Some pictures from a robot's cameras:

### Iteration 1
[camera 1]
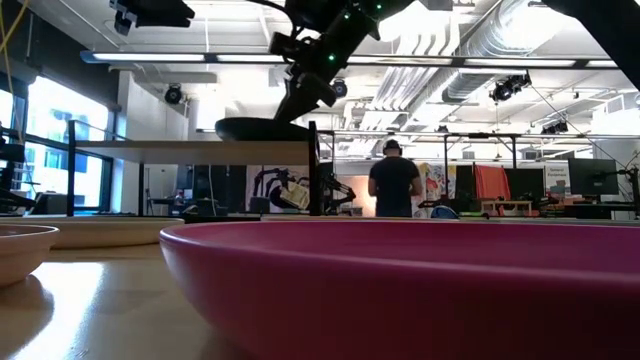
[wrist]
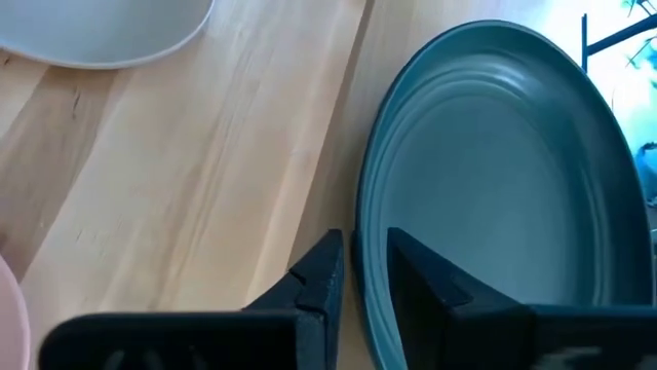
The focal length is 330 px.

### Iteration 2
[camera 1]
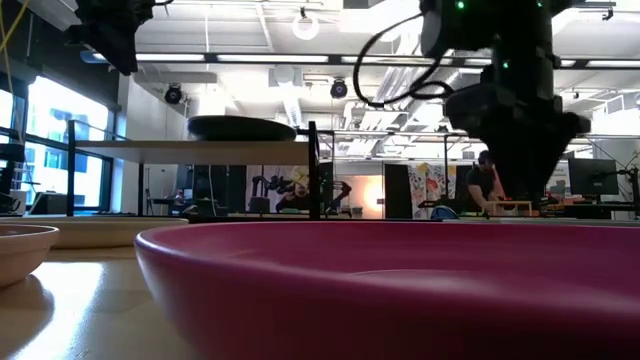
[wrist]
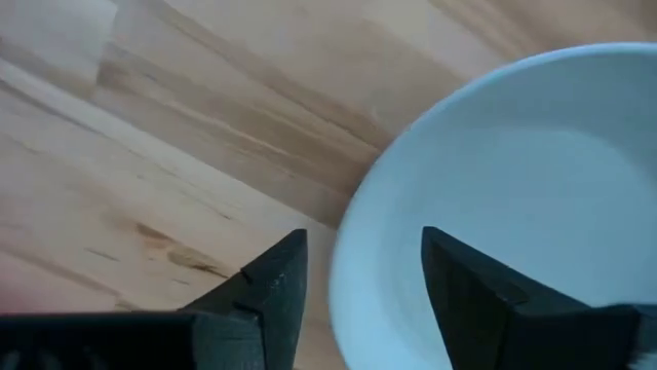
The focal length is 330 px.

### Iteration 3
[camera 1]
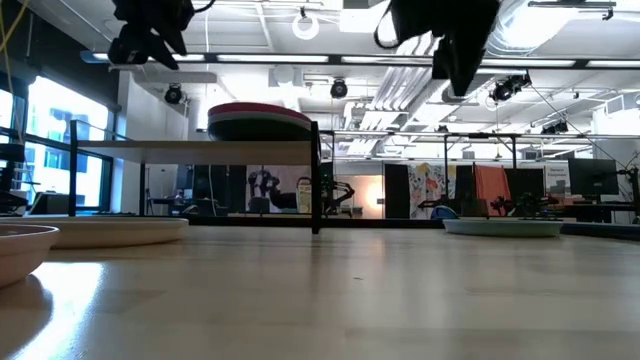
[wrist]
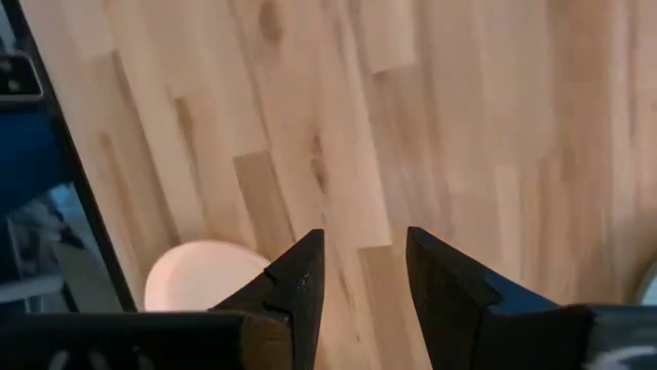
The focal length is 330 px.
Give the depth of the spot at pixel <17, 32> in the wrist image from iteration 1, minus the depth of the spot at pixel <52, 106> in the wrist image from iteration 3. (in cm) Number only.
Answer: -12.7
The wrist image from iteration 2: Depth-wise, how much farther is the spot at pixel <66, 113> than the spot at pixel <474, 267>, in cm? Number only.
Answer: 7.1
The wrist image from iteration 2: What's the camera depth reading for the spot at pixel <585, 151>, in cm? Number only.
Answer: 14.6
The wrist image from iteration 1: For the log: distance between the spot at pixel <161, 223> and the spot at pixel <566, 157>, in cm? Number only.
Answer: 27.3
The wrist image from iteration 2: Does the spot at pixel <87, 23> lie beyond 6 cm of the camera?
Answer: yes
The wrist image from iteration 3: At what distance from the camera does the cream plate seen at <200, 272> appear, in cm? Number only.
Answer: 35.2
